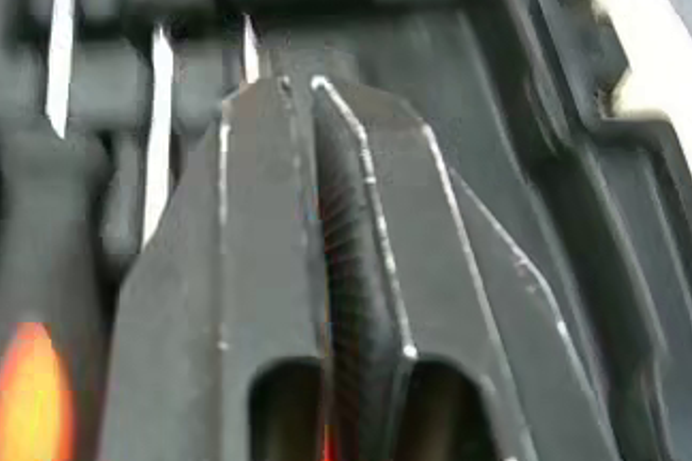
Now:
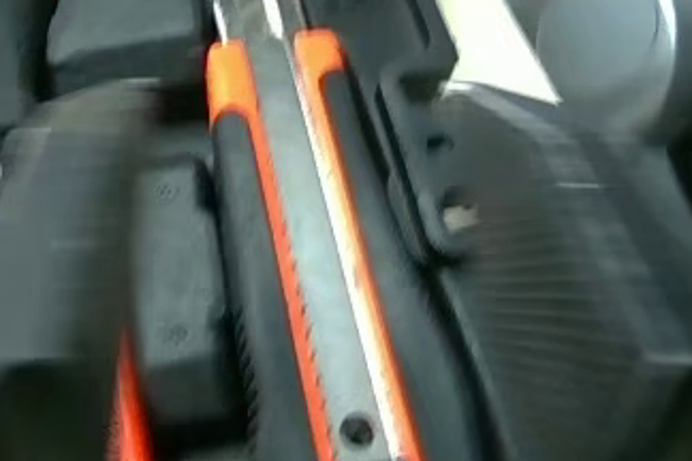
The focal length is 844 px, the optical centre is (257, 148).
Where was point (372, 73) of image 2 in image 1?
out of view
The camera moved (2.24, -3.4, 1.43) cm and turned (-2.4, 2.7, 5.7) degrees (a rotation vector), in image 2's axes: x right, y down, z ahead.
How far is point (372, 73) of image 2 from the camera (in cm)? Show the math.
Same point in image 1: out of view, so can't triangulate
Estimated depth: about 17.1 cm
